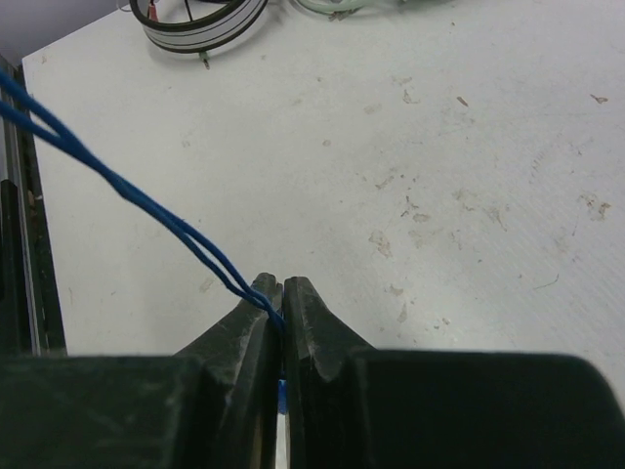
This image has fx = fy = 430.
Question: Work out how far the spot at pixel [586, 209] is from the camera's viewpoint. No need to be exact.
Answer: Roughly 27 centimeters.

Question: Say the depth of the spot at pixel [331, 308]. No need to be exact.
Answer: Roughly 27 centimeters.

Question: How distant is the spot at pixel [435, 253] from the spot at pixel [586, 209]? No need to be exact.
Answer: Roughly 10 centimeters.

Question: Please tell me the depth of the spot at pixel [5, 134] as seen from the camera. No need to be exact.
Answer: Roughly 42 centimeters.

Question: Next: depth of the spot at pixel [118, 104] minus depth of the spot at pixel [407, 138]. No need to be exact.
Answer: Roughly 9 centimeters.

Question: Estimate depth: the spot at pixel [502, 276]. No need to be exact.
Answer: Roughly 26 centimeters.

